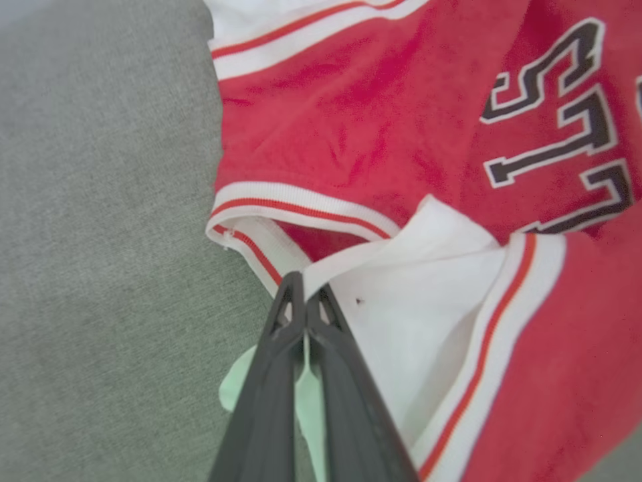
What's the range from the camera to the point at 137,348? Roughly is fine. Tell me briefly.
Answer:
From where the picture was taken, the point at 137,348 is about 16cm away.
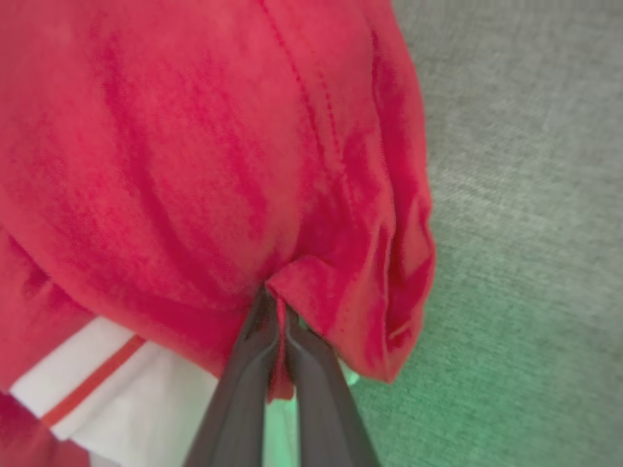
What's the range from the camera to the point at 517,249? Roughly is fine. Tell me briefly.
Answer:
From where the picture was taken, the point at 517,249 is about 8cm away.
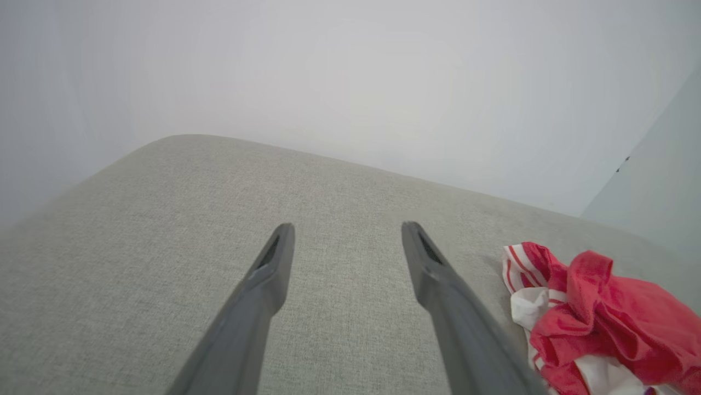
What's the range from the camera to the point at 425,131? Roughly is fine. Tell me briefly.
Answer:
From where the picture was taken, the point at 425,131 is about 62cm away.
